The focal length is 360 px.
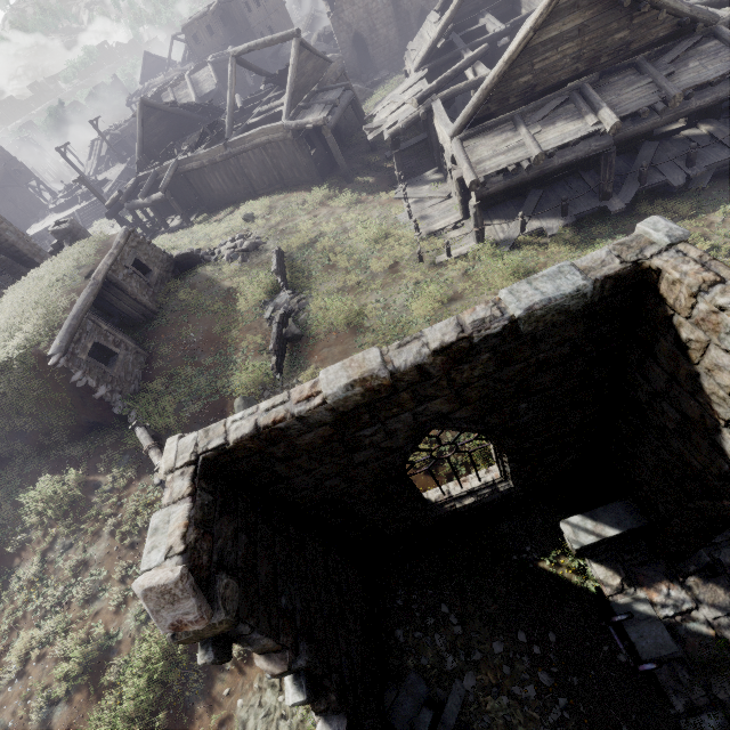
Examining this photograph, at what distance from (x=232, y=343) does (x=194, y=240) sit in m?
12.1

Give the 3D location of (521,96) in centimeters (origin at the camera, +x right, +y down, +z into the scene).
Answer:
(563, -964, 1309)

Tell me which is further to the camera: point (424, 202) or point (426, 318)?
point (424, 202)

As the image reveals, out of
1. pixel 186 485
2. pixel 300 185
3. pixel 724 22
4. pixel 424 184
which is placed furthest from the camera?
pixel 300 185

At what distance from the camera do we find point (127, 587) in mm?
8703

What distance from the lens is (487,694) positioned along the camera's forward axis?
5.95m

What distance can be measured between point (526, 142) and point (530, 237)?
3.29 meters

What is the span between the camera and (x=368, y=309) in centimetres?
1377

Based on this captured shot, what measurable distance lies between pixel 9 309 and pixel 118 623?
11.4 m

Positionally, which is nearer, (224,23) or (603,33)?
(603,33)

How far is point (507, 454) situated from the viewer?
5.85m

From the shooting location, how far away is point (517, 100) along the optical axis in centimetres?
1320

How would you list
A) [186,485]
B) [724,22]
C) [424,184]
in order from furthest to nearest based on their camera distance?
[424,184]
[724,22]
[186,485]

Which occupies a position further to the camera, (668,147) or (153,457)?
(668,147)

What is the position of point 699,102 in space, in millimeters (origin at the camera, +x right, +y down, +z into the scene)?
(10476, -8227, 11422)

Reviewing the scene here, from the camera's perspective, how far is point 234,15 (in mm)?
40500

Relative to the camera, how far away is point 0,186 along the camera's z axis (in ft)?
153

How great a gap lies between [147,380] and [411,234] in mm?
12310

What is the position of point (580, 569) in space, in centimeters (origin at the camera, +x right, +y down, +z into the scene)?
(387, 368, 657)

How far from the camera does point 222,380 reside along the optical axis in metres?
12.8

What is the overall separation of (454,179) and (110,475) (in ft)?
52.5

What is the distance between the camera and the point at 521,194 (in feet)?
50.2

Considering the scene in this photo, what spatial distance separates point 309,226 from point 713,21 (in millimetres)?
16294
